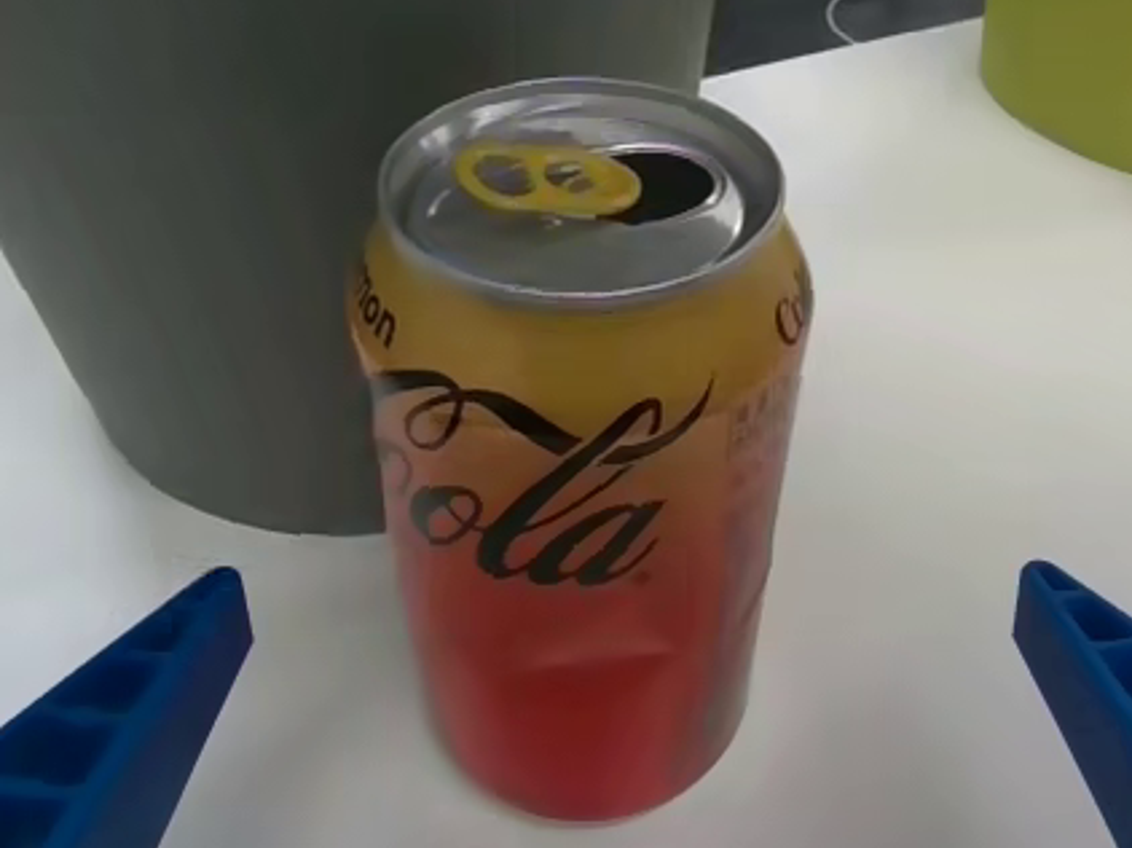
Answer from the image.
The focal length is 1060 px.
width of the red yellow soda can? 2.3 inches.
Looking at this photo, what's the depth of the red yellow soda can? 4.8 inches.
